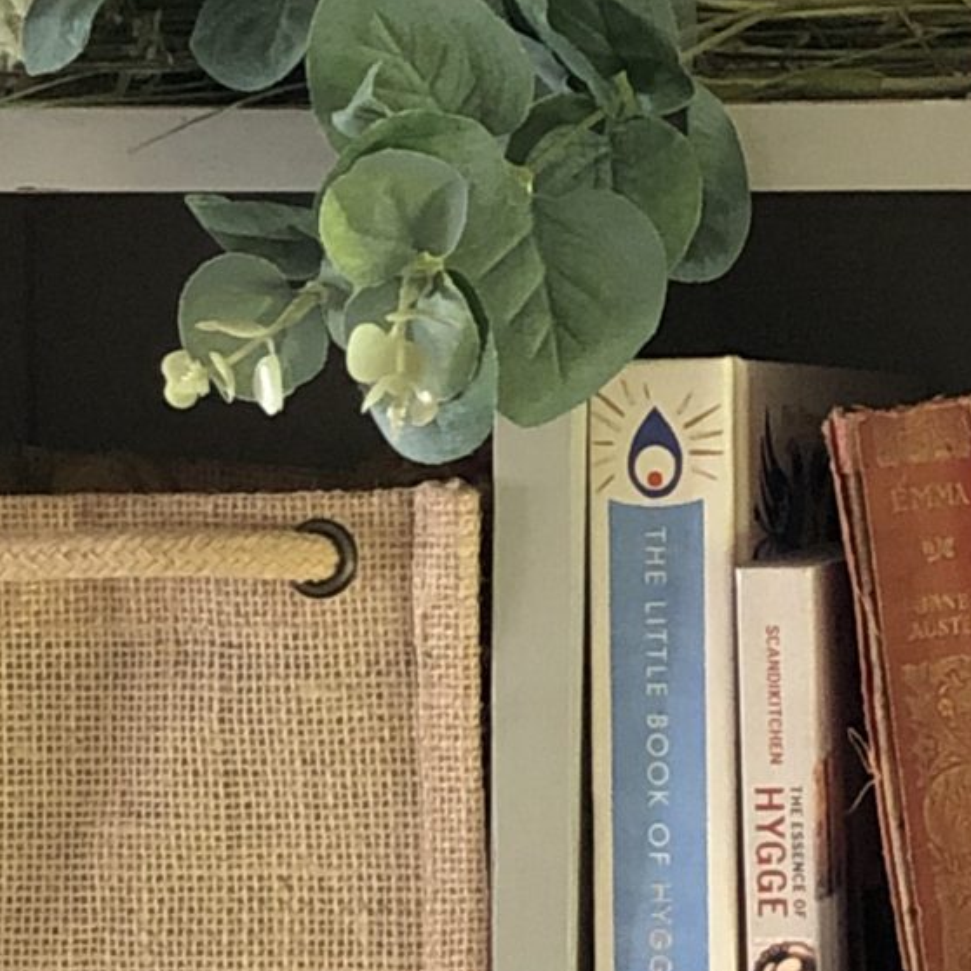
(1) What's the z-distance of the surface at x=515, y=851 from the camera? Use inches.
Solution: About 27.2 inches from the camera.
(2) How far is the rope handle from me, looking through this camera? Use inches.
Solution: I'd estimate 27.8 inches.
(3) Please tell me the depth of the book at x=683, y=815 as seen from the camera. Use inches.
Solution: 27.1 inches.
